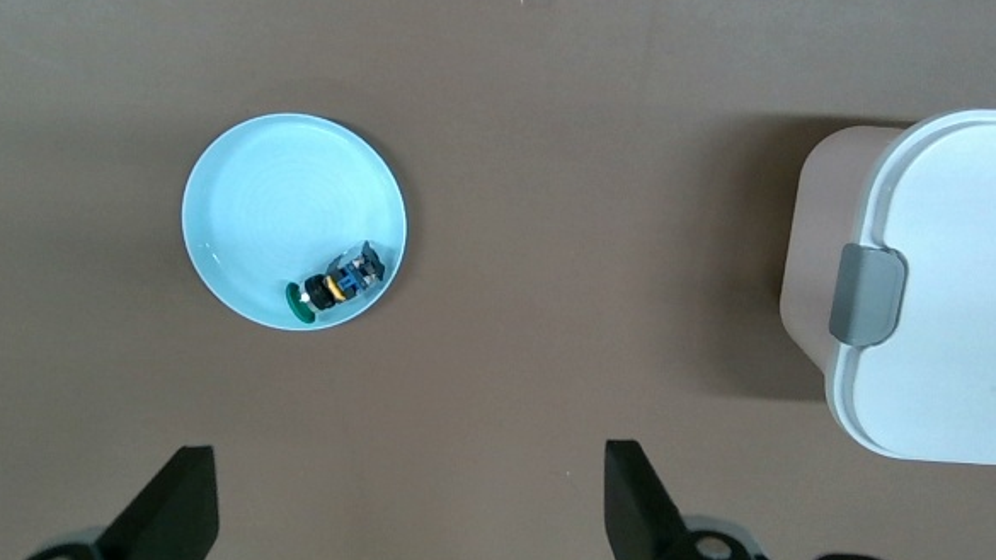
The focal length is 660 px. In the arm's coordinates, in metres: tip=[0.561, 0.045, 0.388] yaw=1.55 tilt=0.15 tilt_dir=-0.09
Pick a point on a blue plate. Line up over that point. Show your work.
Blue plate: pixel (290, 189)
Going straight down, the gripper lands at: (448, 168)
Error right in the picture ≈ -0.135 m
Error up in the picture ≈ -0.016 m
Picture right, in the arm's axes = (cos(yaw), sin(yaw)) = (cos(1.55), sin(1.55)) = (0.021, 1.000)
Picture up, in the arm's axes = (-sin(yaw), cos(yaw)) = (-1.000, 0.021)
Move = error right · picture right + error up · picture up = -0.135 · (0.021, 1.000) + (-0.016) · (-1.000, 0.021) = (0.013, -0.135) m
Goal = tip + move = (0.561, 0.045) + (0.013, -0.135) = (0.574, -0.090) m
Distance to move = √(0.013² + (-0.135)²) = 0.136 m
Already lined up (within 0.02 m)? 0.136 ≥ 0.02, so no
